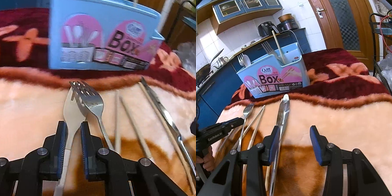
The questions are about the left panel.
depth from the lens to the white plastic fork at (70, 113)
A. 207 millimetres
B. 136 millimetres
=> B
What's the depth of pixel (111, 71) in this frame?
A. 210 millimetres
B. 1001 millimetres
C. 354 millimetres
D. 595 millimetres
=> A
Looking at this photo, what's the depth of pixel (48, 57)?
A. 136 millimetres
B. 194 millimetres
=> B
